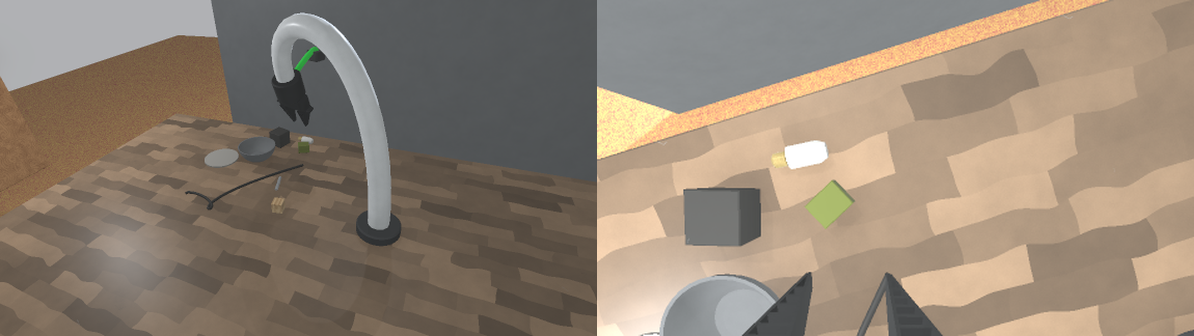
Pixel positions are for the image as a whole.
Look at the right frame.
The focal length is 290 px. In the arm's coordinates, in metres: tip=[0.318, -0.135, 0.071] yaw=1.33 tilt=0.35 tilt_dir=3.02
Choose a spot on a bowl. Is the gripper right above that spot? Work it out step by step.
Bowl: pixel (709, 322)
Spot straight below the gripper: (859, 239)
Gap right in the picture ≈ -0.133 m
Gap up in the picture ≈ -0.079 m
Picture right, in the arm's axes = (cos(yaw), sin(yaw)) = (cos(1.33), sin(1.33)) = (0.238, 0.971)
Picture up, in the arm's axes = (-sin(yaw), cos(yaw)) = (-0.971, 0.238)
Move = gap right · picture right + gap up · picture up = -0.133 · (0.238, 0.971) + (-0.079) · (-0.971, 0.238) = (0.045, -0.148) m
New position = tip + move = (0.318, -0.135) + (0.045, -0.148) = (0.363, -0.283) m
Length of the move = √(0.045² + (-0.148)²) = 0.155 m
Lined up (within 0.02 m)? 0.155 ≥ 0.02, so no
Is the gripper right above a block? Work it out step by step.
Block: pixel (830, 203)
Spot straight below the gripper: (859, 239)
Gap right in the picture ≈ -0.023 m
Gap up in the picture ≈ 0.034 m
Picture right, in the arm's axes = (cos(yaw), sin(yaw)) = (cos(1.33), sin(1.33)) = (0.238, 0.971)
Picture up, in the arm's axes = (-sin(yaw), cos(yaw)) = (-0.971, 0.238)
Move = gap right · picture right + gap up · picture up = -0.023 · (0.238, 0.971) + 0.034 · (-0.971, 0.238) = (-0.038, -0.014) m
New position = tip + move = (0.318, -0.135) + (-0.038, -0.014) = (0.280, -0.149) m
Length of the move = √((-0.038)² + (-0.014)²) = 0.040 m
Lined up (within 0.02 m)? 0.040 ≥ 0.02, so no
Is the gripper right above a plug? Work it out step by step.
Plug: pixel (801, 154)
Spot straight below the gripper: (859, 239)
Gap right in the picture ≈ -0.047 m
Gap up in the picture ≈ 0.072 m
Picture right, in the arm's axes = (cos(yaw), sin(yaw)) = (cos(1.33), sin(1.33)) = (0.238, 0.971)
Picture up, in the arm's axes = (-sin(yaw), cos(yaw)) = (-0.971, 0.238)
Move = gap right · picture right + gap up · picture up = -0.047 · (0.238, 0.971) + 0.072 · (-0.971, 0.238) = (-0.081, -0.029) m
New position = tip + move = (0.318, -0.135) + (-0.081, -0.029) = (0.237, -0.164) m
Length of the move = √((-0.081)² + (-0.029)²) = 0.086 m
Lined up (within 0.02 m)? 0.086 ≥ 0.02, so no
